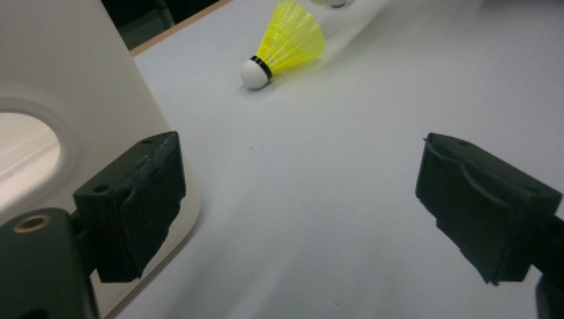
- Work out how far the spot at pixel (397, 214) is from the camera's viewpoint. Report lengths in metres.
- 0.158 metres
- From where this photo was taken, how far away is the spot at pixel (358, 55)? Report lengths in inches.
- 11.5 inches
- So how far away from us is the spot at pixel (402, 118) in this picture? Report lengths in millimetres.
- 212 millimetres
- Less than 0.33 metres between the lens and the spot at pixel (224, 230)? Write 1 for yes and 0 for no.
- 1
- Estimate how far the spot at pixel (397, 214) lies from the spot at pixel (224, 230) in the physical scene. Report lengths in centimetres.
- 9.9 centimetres
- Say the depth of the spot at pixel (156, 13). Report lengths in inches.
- 67.7 inches
